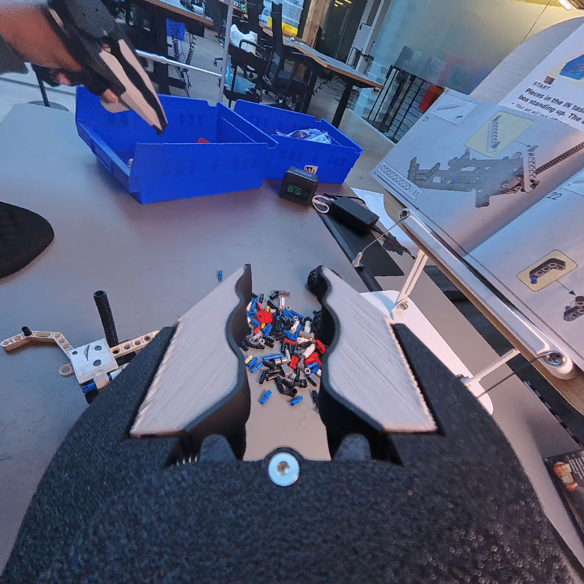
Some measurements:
Q1. What distance separates pixel x=385, y=384 from the camera? Round it.
A1. Somewhere near 0.07 m.

Q2. What distance separates the white beam assembly near x=87, y=355 from the camera? Round it.
A2. It's about 0.19 m away.

Q3. Is pixel x=529, y=79 more distant from the camera than 0.1 m? Answer yes or no.
A3. Yes.

